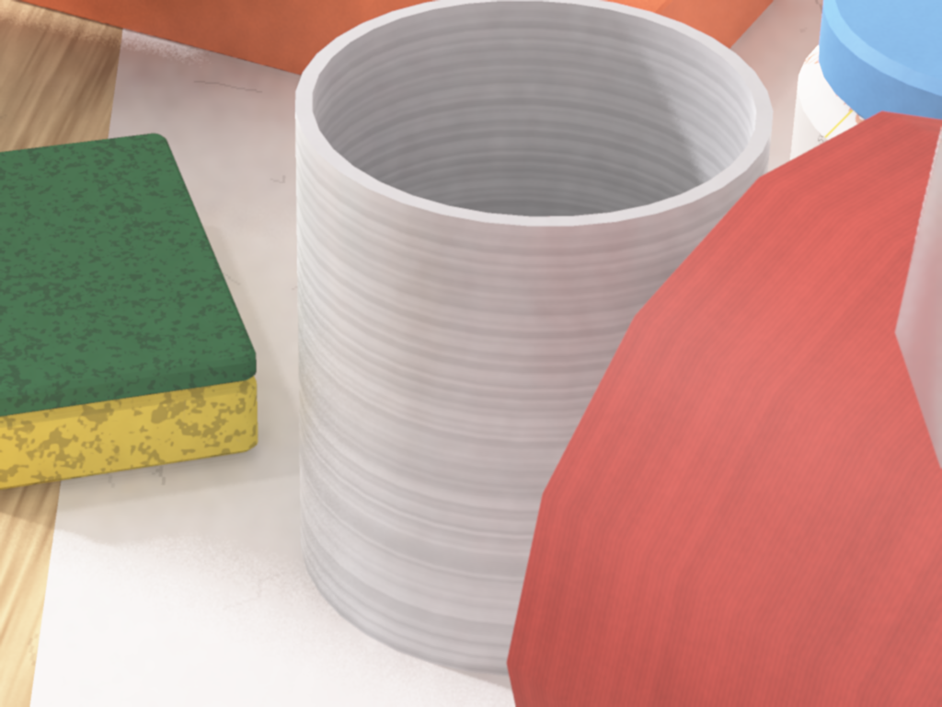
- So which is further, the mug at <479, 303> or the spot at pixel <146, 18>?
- the spot at pixel <146, 18>
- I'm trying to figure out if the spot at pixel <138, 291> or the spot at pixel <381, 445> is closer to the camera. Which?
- the spot at pixel <381, 445>
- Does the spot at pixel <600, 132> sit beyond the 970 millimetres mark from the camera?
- nope
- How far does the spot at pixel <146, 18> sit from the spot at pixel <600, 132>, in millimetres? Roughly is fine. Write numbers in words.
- two hundred twelve millimetres
